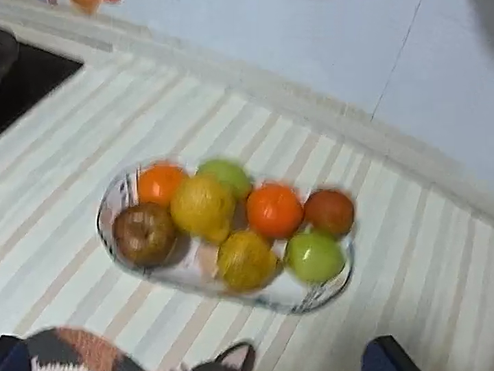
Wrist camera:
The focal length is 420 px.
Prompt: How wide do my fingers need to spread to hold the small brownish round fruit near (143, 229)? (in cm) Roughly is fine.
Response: Roughly 6 cm.

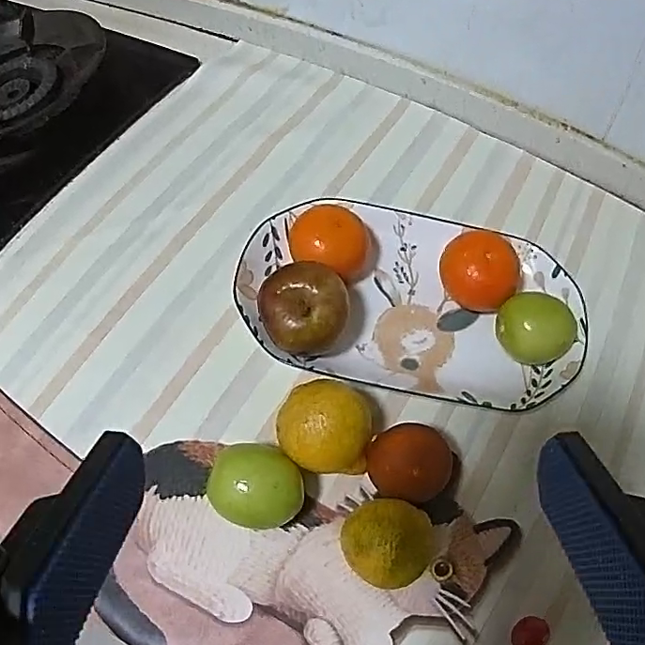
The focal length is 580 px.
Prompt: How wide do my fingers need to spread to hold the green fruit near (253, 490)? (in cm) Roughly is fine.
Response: Roughly 6 cm.

